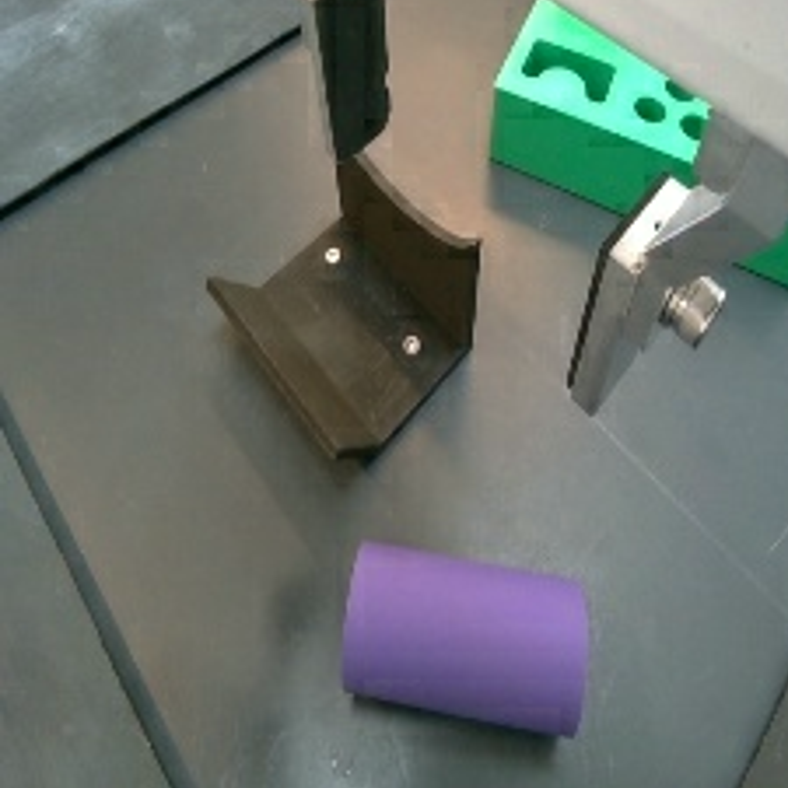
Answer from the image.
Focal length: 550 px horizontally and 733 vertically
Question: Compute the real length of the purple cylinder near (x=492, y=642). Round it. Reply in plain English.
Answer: The span of the purple cylinder near (x=492, y=642) along its longest direction is 10cm.

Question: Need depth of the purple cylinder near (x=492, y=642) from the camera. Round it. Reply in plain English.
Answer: The z-distance from the camera to the purple cylinder near (x=492, y=642) is 22cm.

